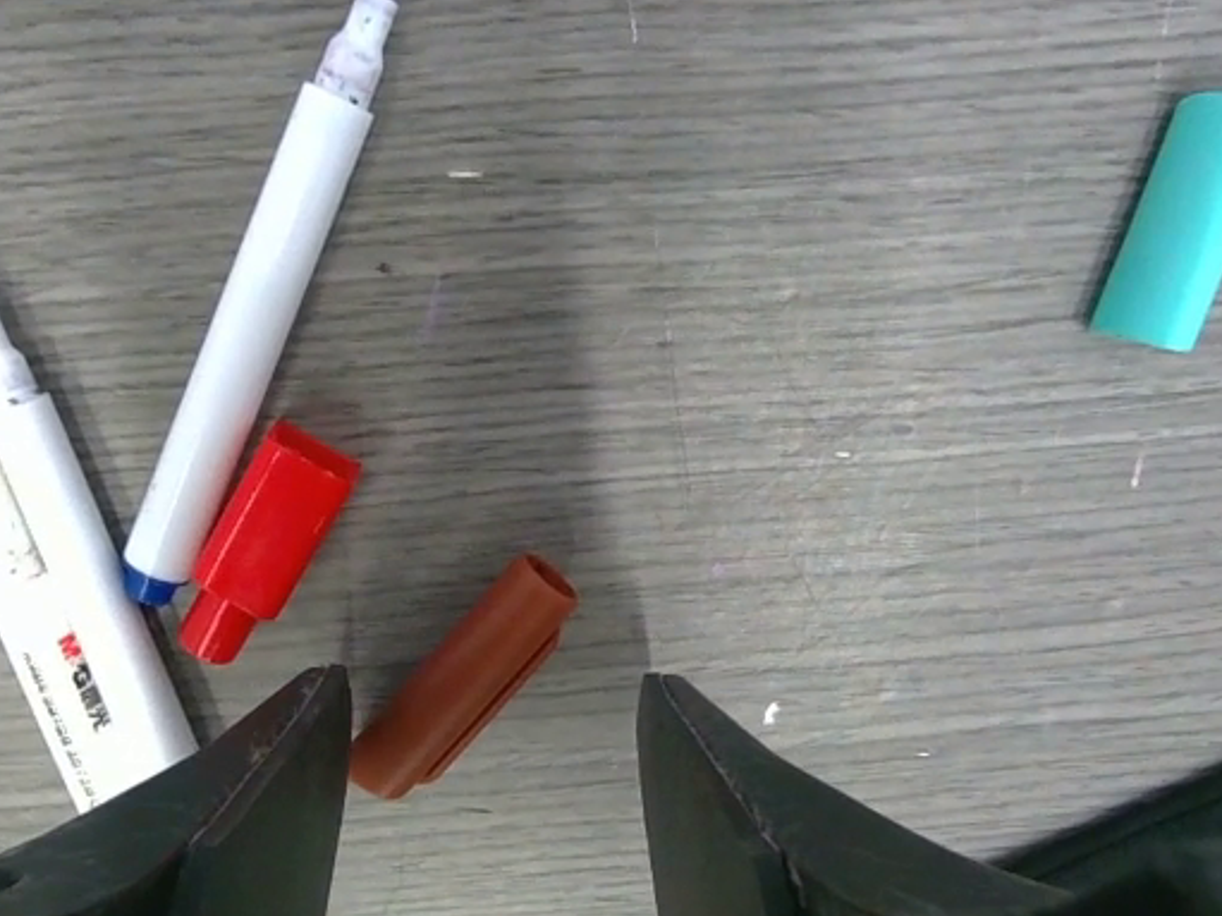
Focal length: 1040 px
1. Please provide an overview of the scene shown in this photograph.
The photograph shows a grey wood-grained surface viewed from above, with white markers and several loose, coloured cylindrical pieces resting on it. Two dark gripper fingers extend into view from the bottom edge, and a dark object is partly visible in the lower right corner.
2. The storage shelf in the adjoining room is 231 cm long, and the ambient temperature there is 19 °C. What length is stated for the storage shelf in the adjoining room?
The storage shelf is stated to be 231 cm long.
3. need distance the brown cap at (462, 682) to the blue-ended pen at (254, 319)
No need to be exact.
Taking depth into account, the brown cap at (462, 682) and the blue-ended pen at (254, 319) are 6 cm apart.
4. What's the z-distance of the blue-ended pen at (254, 319) from the camera? No need to be exact.
Relative to the camera, the blue-ended pen at (254, 319) sits at a depth of 13 cm.
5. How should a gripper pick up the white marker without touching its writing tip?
The gripper should grasp the marker around the middle of its barrel, with the fingers closing across its width.
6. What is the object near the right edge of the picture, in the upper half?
A teal cylindrical cap
7. Estimate the actual length of the brown cap at (462, 682). No need to be exact.
Along its longest axis, the brown cap at (462, 682) measures 4 cm.
